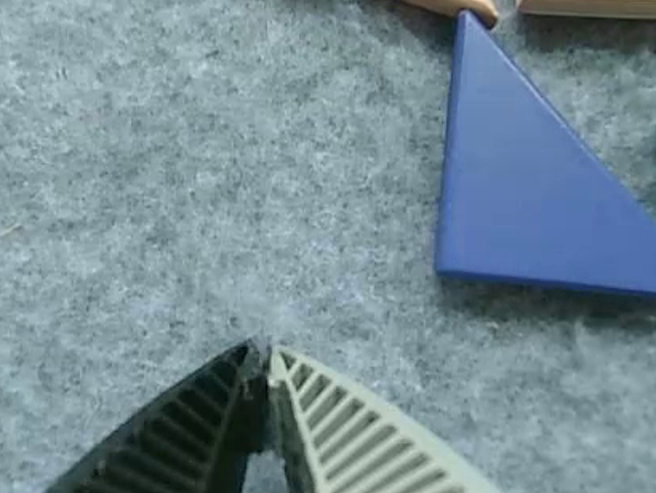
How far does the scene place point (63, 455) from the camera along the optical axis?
0.133 m

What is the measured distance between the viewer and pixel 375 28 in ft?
0.448

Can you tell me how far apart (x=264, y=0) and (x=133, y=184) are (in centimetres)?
4.3

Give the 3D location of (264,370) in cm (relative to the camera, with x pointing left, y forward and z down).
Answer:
(1.1, 12.9, 2.2)

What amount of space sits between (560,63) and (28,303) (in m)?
0.109

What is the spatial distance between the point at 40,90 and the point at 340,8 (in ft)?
0.194

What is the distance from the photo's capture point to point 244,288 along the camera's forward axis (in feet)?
0.439

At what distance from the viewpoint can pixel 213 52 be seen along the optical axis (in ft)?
0.450

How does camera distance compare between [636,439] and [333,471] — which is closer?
[333,471]

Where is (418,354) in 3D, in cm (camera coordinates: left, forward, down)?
(-1.6, 13.2, 2.0)

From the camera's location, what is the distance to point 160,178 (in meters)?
0.136

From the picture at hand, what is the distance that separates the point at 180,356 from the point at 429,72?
0.230 feet

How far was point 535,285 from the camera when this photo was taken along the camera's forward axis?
123 mm

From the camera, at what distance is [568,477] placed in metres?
0.129

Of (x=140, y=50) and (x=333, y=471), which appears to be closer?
(x=333, y=471)

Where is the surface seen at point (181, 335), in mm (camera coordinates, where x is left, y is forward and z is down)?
(27, 134, 17)

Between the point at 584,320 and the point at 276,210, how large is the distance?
0.195ft

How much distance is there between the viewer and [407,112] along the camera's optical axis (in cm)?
13.5

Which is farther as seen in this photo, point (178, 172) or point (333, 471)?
point (178, 172)

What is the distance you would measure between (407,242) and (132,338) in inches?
2.13

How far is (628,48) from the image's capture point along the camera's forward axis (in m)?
0.135
